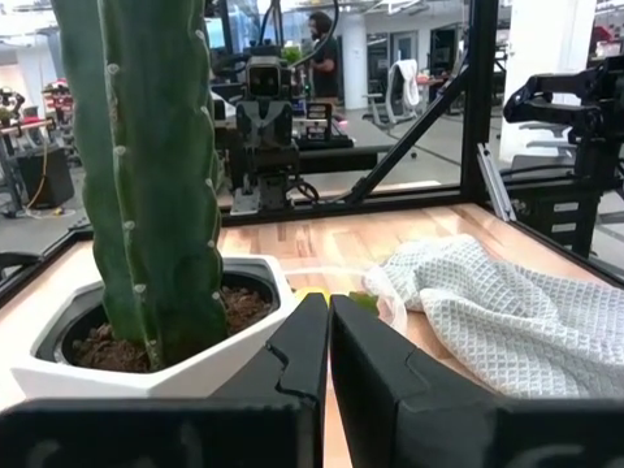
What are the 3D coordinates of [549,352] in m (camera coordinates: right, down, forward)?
(0.187, 0.094, 0.341)

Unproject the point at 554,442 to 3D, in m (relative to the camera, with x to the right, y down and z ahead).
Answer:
(0.021, 0.018, 0.037)

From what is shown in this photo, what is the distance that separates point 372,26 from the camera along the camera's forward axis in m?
4.121

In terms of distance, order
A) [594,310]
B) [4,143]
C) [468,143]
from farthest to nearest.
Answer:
1. [4,143]
2. [468,143]
3. [594,310]

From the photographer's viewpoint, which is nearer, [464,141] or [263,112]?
[263,112]

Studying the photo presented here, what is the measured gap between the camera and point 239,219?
744 mm

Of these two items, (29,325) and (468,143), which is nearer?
(29,325)

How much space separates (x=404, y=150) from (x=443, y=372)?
2.507 feet

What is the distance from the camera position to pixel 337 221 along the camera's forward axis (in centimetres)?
75.0

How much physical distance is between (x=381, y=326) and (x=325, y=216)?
0.699 meters

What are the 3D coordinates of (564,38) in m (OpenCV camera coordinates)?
(1.744, -1.354, 2.998)

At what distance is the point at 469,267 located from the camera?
1.459 ft

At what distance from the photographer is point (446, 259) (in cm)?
47.1

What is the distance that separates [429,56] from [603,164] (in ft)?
12.599

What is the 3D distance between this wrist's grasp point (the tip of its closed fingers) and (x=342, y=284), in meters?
0.409

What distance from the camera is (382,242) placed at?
65.2 centimetres

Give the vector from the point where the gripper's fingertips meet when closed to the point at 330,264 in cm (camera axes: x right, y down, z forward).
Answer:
(2.1, 2.2, 47.9)

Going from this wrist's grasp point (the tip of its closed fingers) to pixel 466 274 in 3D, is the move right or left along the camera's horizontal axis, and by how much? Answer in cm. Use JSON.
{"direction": "right", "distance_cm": 15.4}

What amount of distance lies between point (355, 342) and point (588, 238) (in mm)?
921

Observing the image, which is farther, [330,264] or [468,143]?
[468,143]

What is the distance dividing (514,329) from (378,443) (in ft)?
1.094

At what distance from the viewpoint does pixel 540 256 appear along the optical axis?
582mm

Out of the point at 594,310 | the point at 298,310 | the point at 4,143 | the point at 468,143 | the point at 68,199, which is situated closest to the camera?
the point at 298,310

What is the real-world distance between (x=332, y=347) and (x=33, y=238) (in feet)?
12.331

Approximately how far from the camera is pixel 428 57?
13.850 feet

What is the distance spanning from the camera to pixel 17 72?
4.092 metres

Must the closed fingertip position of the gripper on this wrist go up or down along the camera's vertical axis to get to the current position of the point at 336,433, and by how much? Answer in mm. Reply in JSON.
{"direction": "down", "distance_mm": 125}
